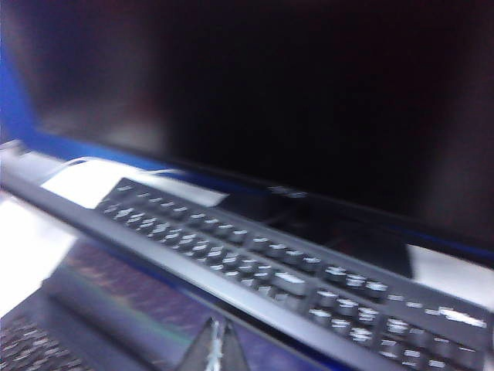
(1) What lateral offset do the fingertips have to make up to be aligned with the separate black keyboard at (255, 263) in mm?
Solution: 8 right
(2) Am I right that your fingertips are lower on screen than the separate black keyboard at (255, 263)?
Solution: yes
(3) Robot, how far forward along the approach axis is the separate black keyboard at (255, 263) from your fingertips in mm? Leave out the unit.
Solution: 212
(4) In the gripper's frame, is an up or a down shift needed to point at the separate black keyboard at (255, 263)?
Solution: down
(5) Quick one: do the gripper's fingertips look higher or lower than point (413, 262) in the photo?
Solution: lower
